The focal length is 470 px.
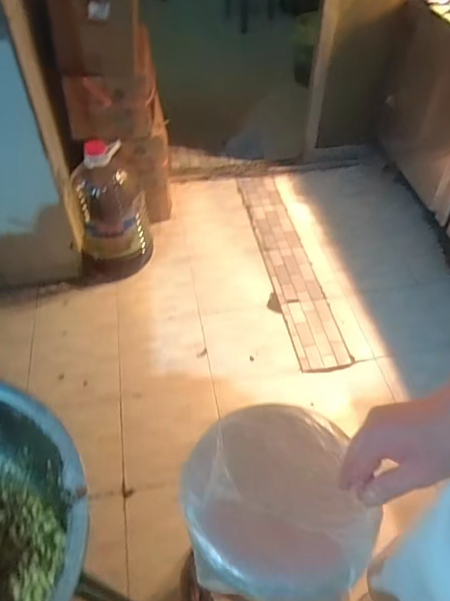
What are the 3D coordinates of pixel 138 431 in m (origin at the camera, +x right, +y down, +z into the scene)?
(-0.252, 0.383, 1.388)

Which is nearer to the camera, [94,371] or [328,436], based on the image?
[328,436]

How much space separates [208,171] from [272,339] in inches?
36.16

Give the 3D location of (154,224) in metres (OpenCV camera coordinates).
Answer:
(-0.272, -0.290, 1.824)

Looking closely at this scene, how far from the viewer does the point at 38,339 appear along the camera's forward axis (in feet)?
5.068

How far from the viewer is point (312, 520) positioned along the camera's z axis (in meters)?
0.706

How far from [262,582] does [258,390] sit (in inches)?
34.20

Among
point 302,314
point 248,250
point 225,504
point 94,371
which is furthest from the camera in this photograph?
point 248,250

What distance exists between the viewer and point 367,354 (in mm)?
1586

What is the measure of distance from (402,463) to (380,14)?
6.839 feet

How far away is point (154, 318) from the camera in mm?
1631

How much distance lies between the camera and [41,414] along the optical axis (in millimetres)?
750

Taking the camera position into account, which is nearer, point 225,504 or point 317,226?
point 225,504

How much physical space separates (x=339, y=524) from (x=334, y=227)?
4.780 ft

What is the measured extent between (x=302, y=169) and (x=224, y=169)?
366 millimetres

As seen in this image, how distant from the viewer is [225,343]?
1.604 metres

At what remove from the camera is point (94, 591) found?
86.6 centimetres

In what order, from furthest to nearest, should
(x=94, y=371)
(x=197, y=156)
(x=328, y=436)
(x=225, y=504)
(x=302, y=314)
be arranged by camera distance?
(x=197, y=156) → (x=302, y=314) → (x=94, y=371) → (x=328, y=436) → (x=225, y=504)

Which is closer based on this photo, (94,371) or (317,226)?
(94,371)

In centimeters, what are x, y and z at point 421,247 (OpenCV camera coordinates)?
(79.5, -21.5, 192.0)

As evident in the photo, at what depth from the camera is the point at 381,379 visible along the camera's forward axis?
154.7cm

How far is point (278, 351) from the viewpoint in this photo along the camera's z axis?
1.573 m

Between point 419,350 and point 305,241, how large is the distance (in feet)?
2.049
